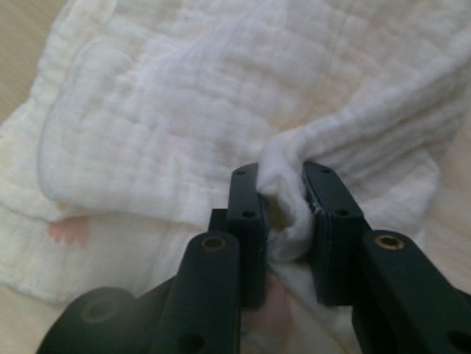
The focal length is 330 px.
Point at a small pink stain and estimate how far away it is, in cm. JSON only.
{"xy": [71, 229], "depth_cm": 9.5}
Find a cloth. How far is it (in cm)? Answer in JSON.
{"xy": [197, 83], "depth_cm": 11.3}
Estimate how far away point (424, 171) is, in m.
0.095
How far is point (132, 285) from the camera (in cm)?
8.9
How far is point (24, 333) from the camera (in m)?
0.107
